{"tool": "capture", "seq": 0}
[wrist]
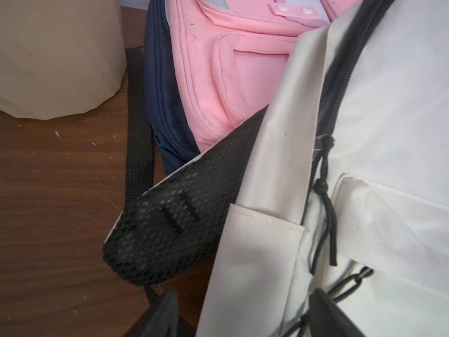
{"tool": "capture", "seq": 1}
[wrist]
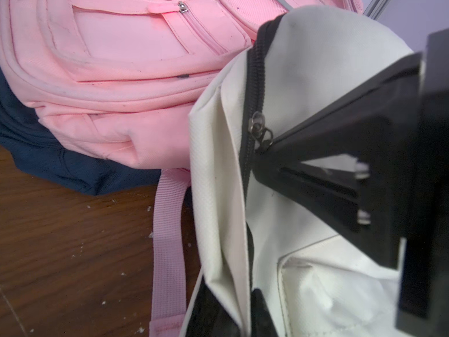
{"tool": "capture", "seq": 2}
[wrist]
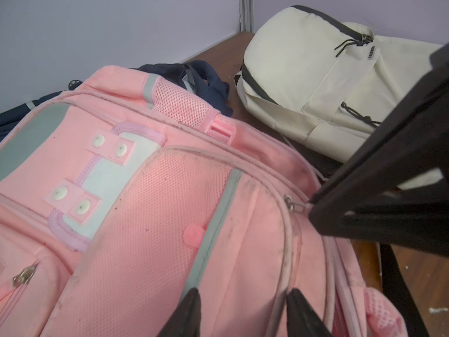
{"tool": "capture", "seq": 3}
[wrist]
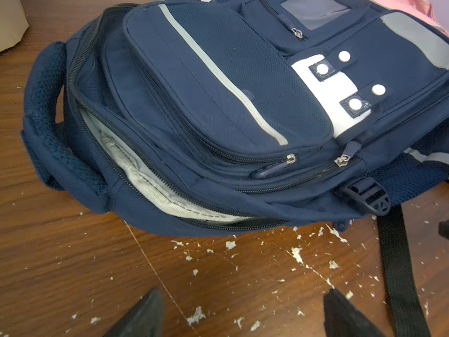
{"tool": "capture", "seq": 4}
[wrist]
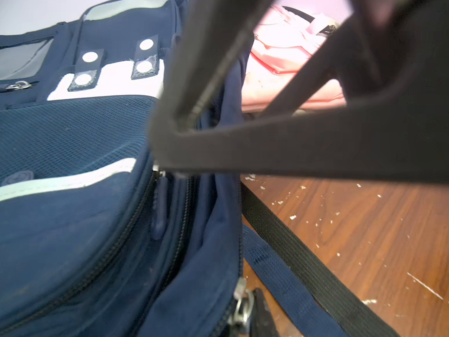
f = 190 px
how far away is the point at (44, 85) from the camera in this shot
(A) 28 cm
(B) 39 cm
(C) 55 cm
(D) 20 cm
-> D
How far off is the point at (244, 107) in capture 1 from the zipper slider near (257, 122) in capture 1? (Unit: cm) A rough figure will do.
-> 1 cm.
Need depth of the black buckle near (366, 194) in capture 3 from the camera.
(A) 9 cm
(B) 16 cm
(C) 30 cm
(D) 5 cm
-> B
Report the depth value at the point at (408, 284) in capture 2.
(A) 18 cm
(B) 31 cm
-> A
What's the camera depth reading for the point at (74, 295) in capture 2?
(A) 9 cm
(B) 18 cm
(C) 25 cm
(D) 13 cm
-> D
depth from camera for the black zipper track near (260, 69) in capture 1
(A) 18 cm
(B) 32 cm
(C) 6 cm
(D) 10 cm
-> D
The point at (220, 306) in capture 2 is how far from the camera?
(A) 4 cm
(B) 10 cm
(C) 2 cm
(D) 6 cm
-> B
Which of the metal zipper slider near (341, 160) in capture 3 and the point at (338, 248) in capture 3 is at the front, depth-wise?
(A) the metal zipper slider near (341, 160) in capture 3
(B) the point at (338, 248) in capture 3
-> A
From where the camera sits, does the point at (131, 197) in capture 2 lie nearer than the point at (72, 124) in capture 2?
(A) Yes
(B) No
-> A
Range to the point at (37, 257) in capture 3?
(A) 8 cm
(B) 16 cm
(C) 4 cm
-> B
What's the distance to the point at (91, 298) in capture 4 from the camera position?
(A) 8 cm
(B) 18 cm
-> A
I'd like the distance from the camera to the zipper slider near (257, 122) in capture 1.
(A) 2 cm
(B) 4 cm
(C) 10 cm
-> C
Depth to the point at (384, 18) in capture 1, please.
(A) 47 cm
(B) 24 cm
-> A
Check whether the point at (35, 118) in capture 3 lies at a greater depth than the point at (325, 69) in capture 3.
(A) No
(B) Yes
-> A
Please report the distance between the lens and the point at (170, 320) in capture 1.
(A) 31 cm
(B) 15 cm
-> B
